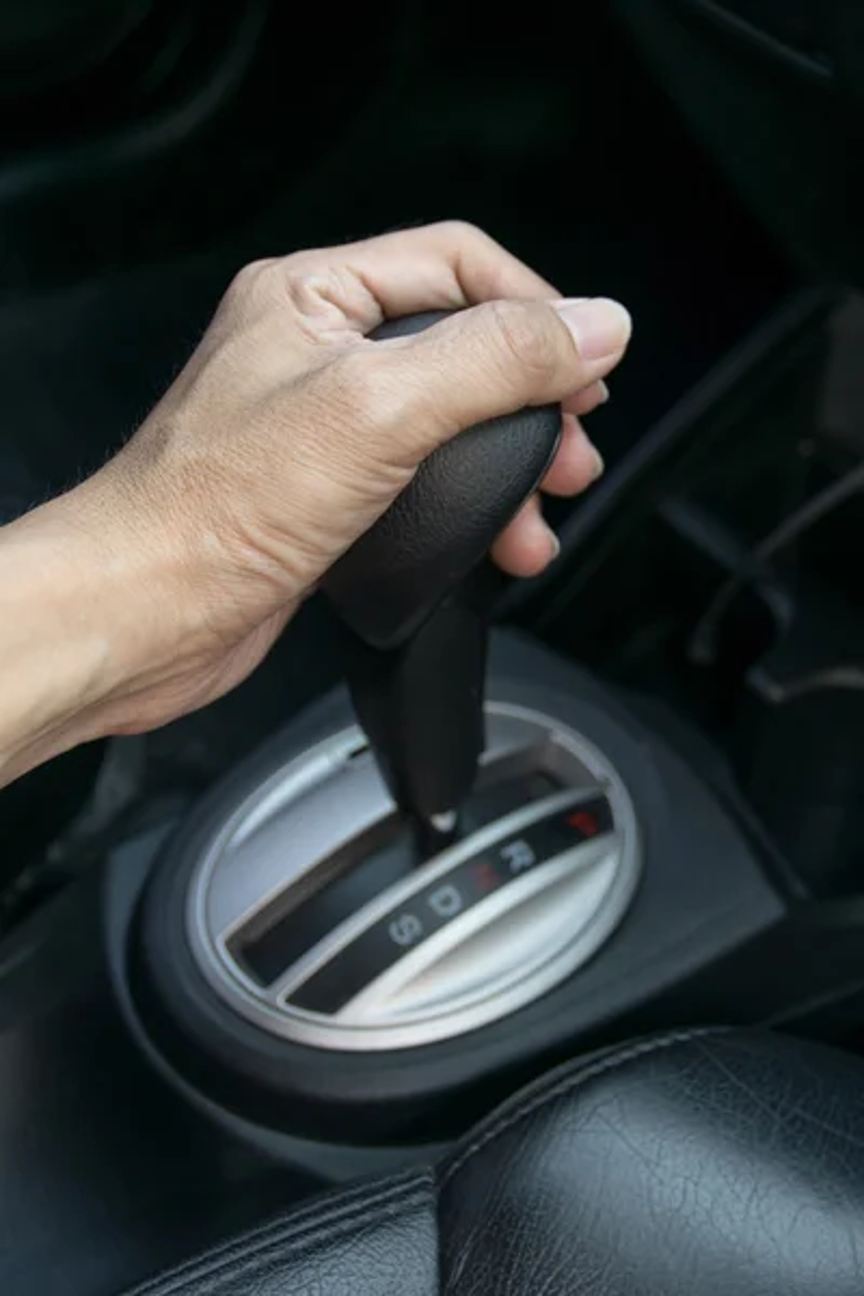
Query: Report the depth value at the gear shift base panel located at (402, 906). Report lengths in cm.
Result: It's about 60.0cm away.
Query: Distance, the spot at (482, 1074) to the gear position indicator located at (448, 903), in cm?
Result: I get 5.0cm.
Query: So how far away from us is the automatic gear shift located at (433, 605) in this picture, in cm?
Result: Somewhere near 52.5cm.
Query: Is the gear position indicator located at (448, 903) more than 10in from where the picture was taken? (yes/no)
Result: Yes
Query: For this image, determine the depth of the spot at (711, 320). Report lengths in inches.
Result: About 30.5in from the camera.
